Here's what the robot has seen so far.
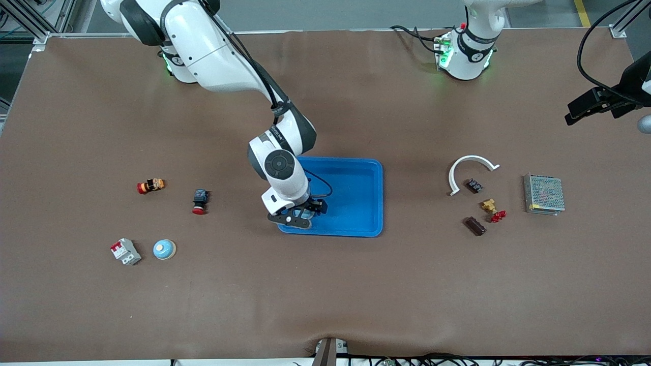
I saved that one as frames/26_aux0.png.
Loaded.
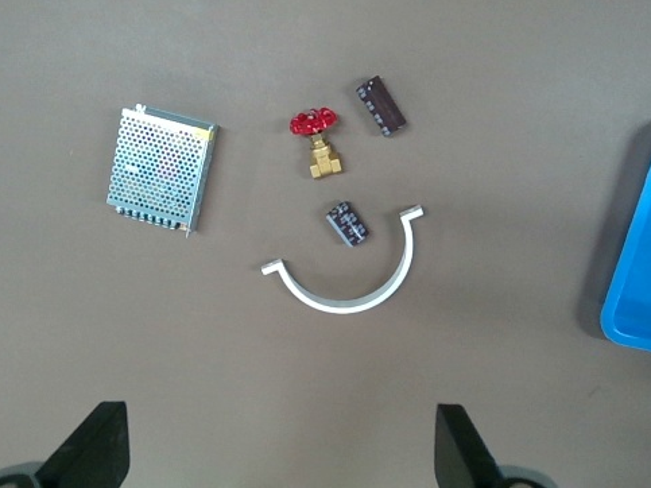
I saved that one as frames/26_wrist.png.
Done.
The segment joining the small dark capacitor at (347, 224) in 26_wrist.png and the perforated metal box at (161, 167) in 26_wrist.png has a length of 22.0 centimetres.
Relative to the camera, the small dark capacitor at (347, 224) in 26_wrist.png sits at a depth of 59.9 centimetres.
